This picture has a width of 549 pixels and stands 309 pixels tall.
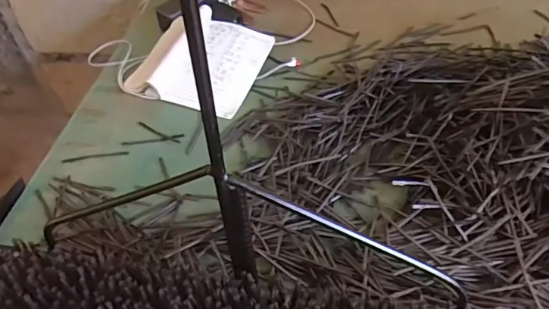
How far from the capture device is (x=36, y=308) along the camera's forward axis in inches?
15.76

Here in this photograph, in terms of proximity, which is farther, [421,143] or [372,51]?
[372,51]

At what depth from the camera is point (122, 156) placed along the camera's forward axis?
0.699m

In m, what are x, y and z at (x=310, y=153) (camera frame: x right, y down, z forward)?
(0.053, -0.002, 0.675)

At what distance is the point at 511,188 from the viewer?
55.4 centimetres

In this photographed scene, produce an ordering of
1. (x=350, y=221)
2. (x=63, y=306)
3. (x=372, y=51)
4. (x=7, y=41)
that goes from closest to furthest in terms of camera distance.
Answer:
1. (x=63, y=306)
2. (x=350, y=221)
3. (x=372, y=51)
4. (x=7, y=41)

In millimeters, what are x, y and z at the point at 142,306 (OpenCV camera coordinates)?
(-115, 132, 398)

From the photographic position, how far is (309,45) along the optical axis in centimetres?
89.1

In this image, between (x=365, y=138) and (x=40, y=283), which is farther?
(x=365, y=138)

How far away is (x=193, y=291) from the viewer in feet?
1.328

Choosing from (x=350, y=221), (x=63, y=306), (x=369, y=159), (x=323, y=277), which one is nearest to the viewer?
(x=63, y=306)

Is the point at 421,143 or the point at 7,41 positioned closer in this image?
the point at 421,143

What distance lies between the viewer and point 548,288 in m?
0.496

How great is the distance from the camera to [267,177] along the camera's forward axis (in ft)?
2.121

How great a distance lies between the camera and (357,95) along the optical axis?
72.3cm

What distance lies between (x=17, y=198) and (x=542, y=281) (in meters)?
0.673

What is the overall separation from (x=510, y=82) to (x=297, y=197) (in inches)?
12.56

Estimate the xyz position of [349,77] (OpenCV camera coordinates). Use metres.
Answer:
(0.130, -0.134, 0.790)

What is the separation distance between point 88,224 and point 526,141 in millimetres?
571

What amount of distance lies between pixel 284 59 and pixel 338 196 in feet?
1.140

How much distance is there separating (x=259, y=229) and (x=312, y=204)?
78 mm

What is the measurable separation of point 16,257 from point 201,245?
0.655ft

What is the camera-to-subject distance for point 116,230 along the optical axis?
59.4cm
